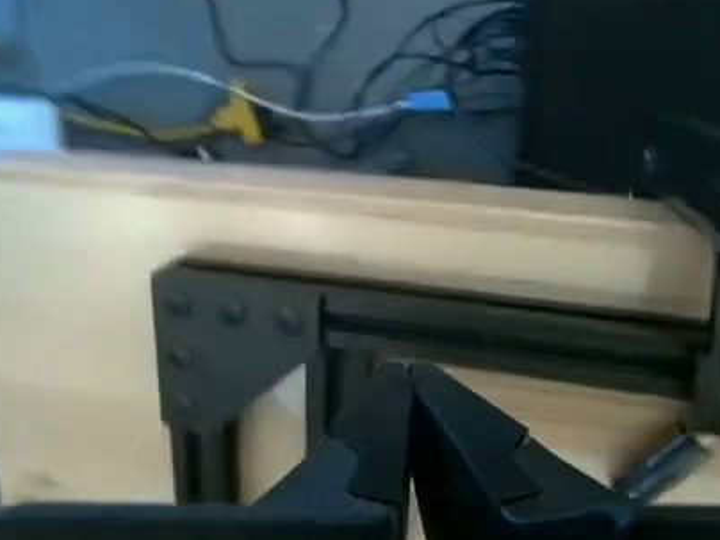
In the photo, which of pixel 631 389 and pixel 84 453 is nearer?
pixel 631 389

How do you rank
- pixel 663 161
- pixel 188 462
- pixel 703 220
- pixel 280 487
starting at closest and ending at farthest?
pixel 280 487 < pixel 703 220 < pixel 663 161 < pixel 188 462

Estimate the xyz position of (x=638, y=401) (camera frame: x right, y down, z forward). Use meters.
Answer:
(0.096, 0.045, 0.195)

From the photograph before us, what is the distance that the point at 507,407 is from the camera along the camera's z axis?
8.17 inches

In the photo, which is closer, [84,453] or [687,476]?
[687,476]

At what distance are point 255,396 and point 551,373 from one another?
0.334 feet

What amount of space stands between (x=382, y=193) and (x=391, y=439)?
13.6 cm

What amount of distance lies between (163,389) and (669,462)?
0.595 feet

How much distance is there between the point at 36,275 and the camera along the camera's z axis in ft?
0.797

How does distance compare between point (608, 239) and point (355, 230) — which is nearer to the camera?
point (608, 239)

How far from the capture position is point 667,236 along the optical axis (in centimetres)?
17.4

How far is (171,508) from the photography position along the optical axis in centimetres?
3.4

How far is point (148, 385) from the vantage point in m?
0.245

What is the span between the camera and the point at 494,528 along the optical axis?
2.35 inches

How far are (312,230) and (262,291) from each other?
29 millimetres

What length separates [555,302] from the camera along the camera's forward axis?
0.616ft

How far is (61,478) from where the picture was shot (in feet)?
0.903

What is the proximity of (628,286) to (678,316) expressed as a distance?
0.018 m

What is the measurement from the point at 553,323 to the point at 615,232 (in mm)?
34

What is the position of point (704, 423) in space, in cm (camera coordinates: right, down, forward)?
(10.3, 4.6, 16.9)

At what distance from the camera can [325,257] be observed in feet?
0.674

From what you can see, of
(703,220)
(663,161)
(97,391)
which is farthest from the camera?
(97,391)

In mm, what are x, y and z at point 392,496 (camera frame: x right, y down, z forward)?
(3, 23, 59)
